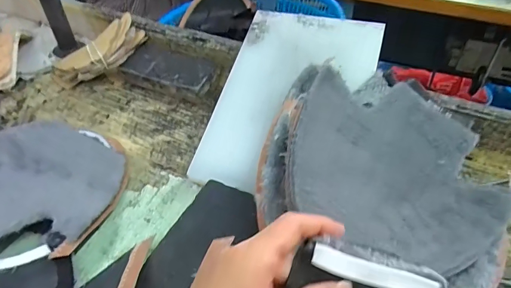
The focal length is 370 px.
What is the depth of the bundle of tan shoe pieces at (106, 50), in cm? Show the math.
Opposite edges: (58, 84), (137, 28)
Physical span ≈ 16.4 cm
Span in pixels = sqrt((137 - 58)^2 + (84 - 28)^2) = 97 px
Depth = focal length * physical span / span in pixels = 370 * 16.4 / 97 = 62.6 cm
